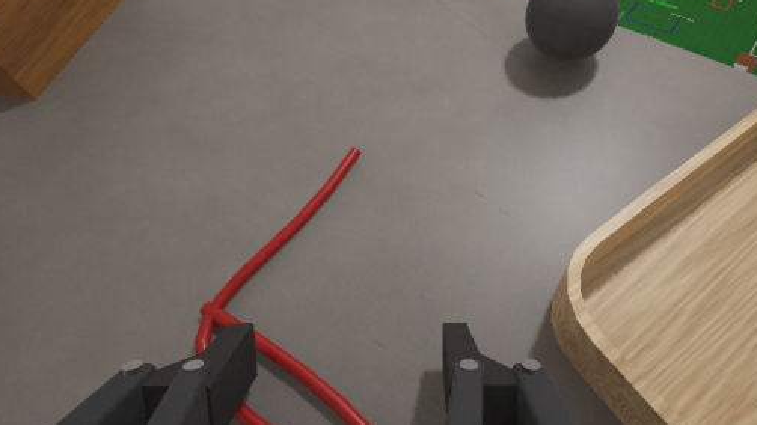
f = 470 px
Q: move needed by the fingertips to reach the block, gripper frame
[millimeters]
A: 161 left, then 117 up, then 96 forward
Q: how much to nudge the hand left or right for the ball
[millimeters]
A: 83 right
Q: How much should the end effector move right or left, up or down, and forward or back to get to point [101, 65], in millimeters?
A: 141 left, then 89 up, then 113 forward
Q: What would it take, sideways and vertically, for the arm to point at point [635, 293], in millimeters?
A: 92 right, then 12 up
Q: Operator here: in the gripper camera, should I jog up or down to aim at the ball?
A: up
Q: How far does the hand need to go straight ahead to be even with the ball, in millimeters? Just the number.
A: 70
